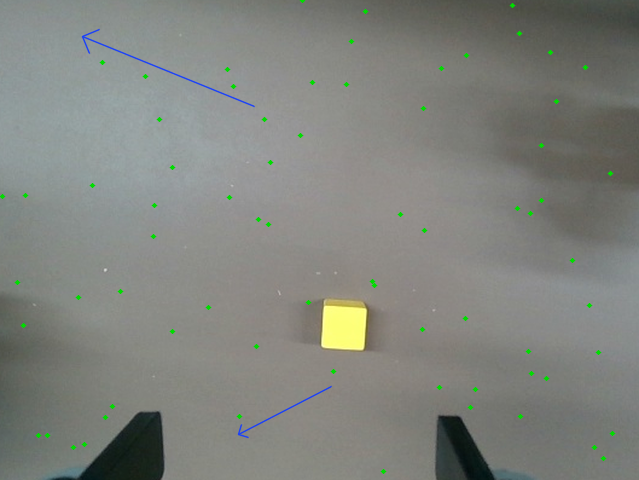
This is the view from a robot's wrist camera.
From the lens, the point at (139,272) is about 59.3 centimetres away.
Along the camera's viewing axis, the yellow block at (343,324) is 53.1 centimetres out.
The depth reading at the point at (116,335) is 59.7 centimetres.
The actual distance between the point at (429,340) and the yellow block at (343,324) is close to 12.4 centimetres.
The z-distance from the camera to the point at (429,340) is 58.0 centimetres.
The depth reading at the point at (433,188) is 57.2 centimetres.
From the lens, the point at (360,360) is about 58.5 centimetres away.
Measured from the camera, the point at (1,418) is 60.8 centimetres away.
